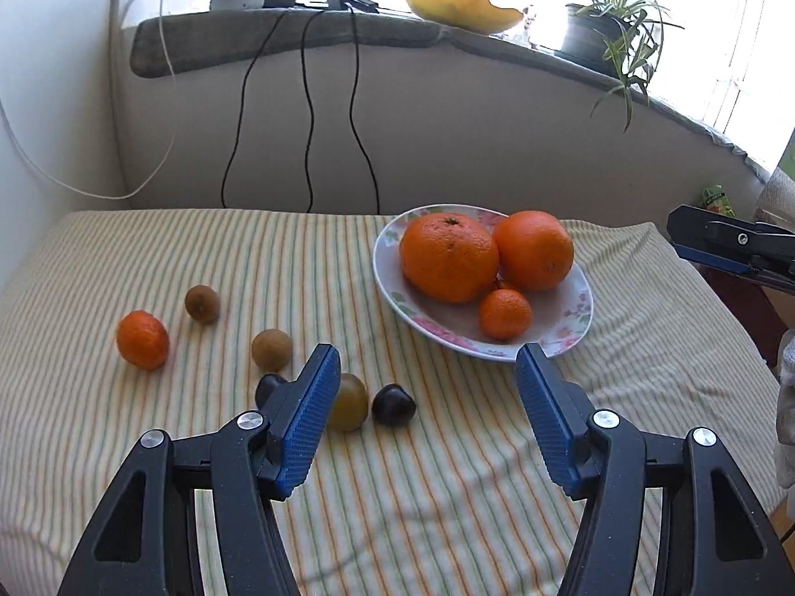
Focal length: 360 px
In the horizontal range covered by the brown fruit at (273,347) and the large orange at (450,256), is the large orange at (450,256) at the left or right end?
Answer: Right.
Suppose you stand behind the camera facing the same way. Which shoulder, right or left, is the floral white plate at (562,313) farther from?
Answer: Left.
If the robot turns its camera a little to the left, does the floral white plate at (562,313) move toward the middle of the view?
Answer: No.
